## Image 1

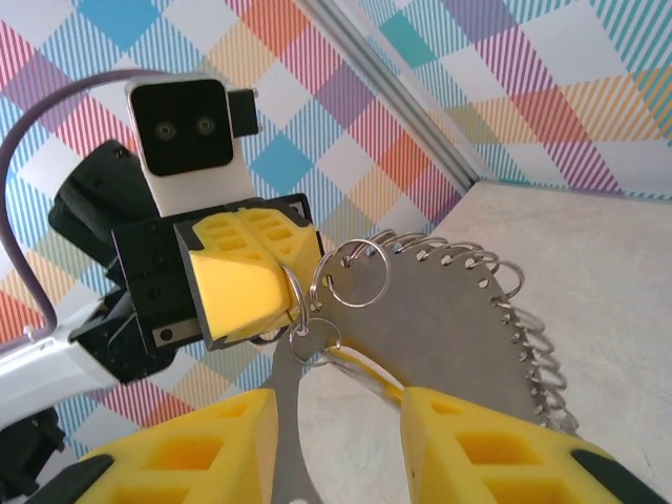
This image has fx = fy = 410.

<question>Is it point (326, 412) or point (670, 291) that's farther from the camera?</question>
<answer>point (326, 412)</answer>
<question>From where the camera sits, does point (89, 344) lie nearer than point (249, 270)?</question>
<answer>no</answer>
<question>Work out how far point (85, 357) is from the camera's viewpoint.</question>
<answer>~12.3 inches</answer>
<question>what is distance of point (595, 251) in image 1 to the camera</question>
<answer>~19.6 inches</answer>
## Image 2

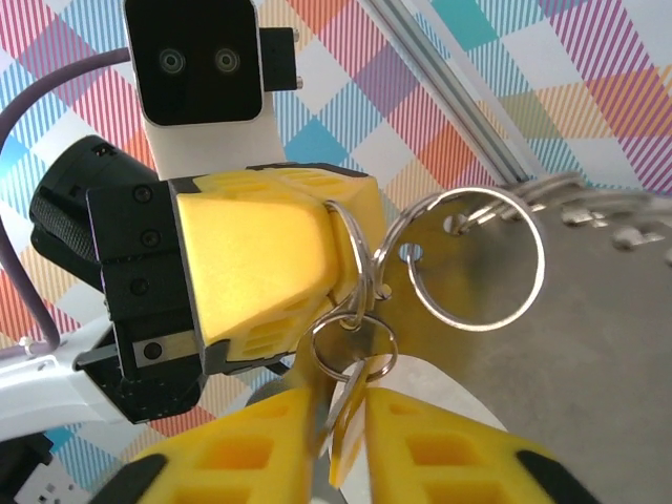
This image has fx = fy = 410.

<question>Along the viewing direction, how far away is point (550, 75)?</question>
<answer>~20.5 inches</answer>
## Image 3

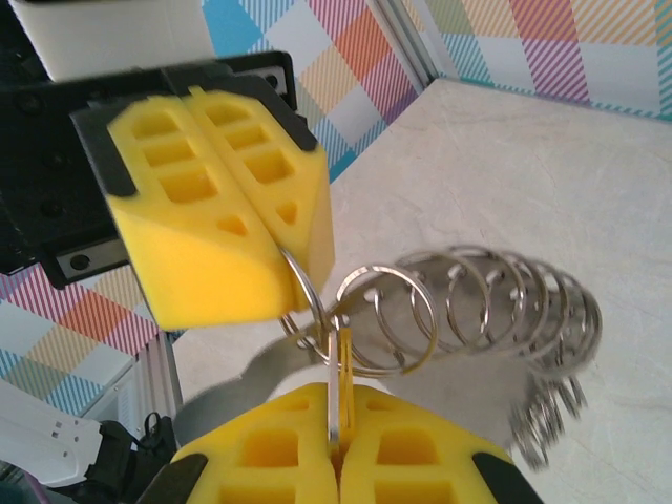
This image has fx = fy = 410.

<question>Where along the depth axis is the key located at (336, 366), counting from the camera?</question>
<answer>~3.0 inches</answer>
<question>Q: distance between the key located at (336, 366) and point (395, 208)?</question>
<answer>~22.2 inches</answer>
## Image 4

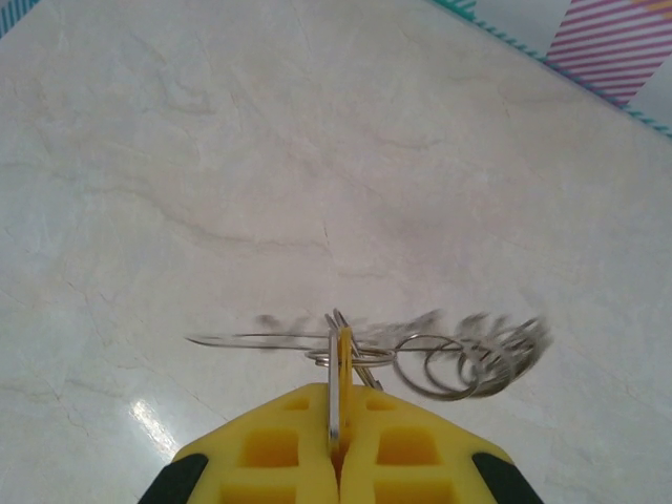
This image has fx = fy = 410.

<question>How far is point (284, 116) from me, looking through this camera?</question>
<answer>~17.0 inches</answer>
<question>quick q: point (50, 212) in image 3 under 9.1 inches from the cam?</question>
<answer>yes</answer>
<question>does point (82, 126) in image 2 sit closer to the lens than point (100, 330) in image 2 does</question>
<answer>no</answer>
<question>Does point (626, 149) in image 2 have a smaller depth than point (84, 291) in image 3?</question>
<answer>yes</answer>
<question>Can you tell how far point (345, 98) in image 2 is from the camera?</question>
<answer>~27.2 inches</answer>
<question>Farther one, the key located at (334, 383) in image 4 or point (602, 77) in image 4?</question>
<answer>point (602, 77) in image 4</answer>
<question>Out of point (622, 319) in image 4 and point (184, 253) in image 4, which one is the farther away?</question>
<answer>point (184, 253) in image 4</answer>
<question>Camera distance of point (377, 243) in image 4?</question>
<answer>~15.0 inches</answer>
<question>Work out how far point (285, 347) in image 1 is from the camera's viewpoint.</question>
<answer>~5.7 inches</answer>
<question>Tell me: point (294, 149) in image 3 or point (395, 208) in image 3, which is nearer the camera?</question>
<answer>point (294, 149) in image 3</answer>
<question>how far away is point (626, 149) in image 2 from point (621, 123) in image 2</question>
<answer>~1.7 inches</answer>
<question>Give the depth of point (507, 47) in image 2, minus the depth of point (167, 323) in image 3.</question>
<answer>17.7 inches</answer>
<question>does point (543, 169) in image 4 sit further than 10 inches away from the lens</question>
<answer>yes</answer>
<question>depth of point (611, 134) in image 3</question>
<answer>~18.8 inches</answer>
